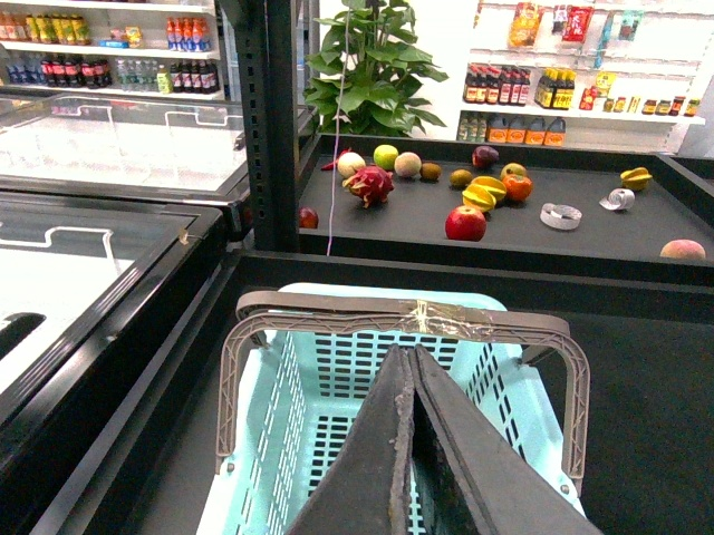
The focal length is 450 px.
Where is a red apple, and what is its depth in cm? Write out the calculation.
Position in the image: (464, 225)
Endpoints: (446, 221), (485, 224)
Apparent span = sqrt((485 - 446)^2 + (224 - 221)^2) = 39 px
Physical span ≈ 9.3 cm
Depth = focal length * physical span / apparent span = 450 * 9.3 / 39 = 107.3 cm
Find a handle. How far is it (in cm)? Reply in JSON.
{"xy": [261, 311], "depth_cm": 37.2}
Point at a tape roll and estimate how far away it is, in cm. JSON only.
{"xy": [559, 216], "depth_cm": 121.7}
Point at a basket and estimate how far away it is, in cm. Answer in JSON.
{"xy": [304, 389], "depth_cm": 65.0}
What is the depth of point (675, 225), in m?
1.259
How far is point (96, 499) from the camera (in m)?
0.457
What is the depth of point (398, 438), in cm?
6.9
